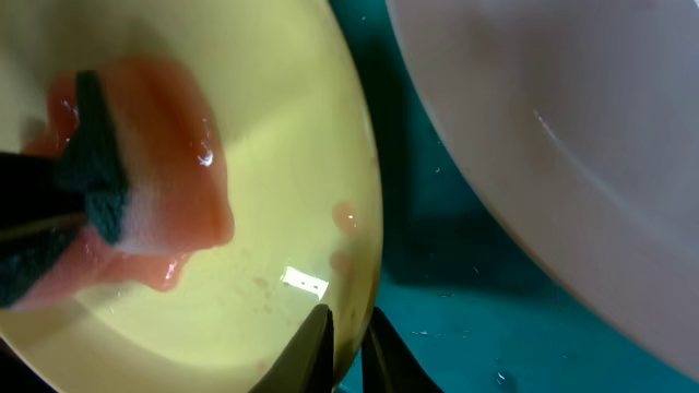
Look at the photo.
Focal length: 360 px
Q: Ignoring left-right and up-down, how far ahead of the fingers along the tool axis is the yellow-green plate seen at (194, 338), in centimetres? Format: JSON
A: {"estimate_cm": 3}
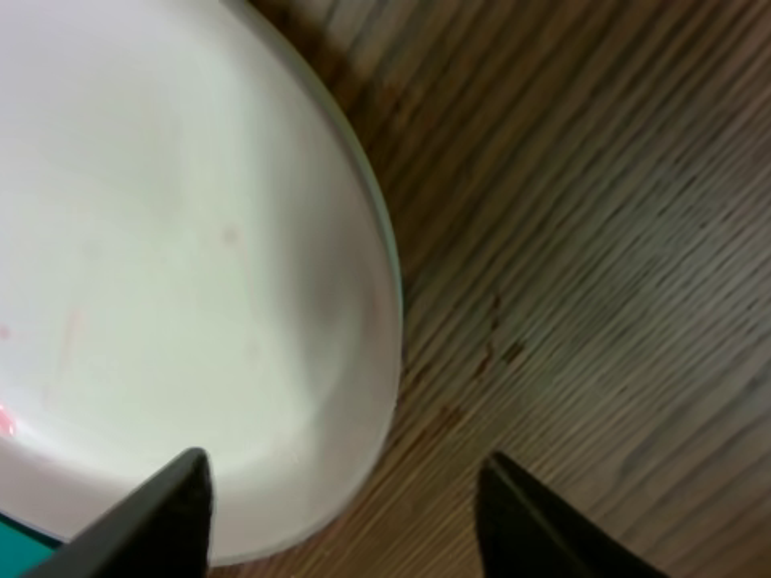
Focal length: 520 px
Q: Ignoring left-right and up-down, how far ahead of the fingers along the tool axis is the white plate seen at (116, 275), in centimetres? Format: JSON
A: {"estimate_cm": 7}
